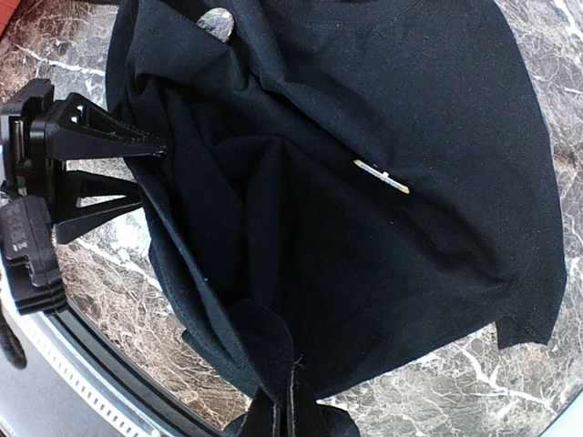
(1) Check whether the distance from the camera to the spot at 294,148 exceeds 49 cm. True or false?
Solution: false
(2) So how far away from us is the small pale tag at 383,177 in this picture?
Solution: Somewhere near 21.8 cm.
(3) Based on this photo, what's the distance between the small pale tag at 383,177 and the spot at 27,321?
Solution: roughly 44.8 cm
